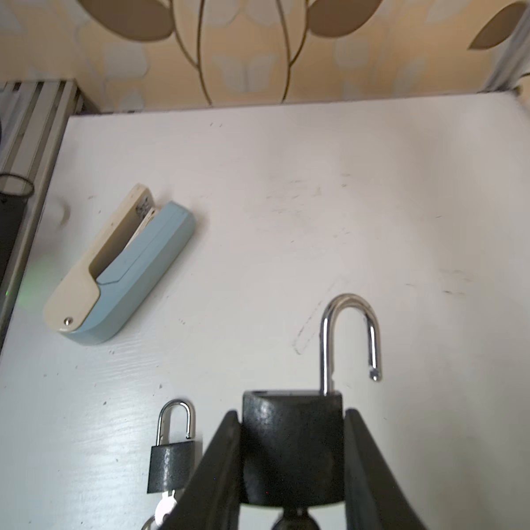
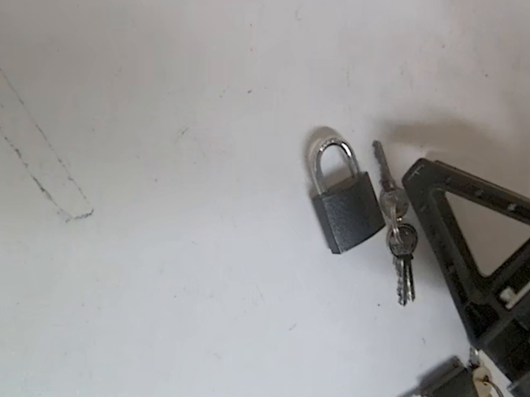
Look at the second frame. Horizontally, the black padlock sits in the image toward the right.
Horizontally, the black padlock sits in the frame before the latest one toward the left.
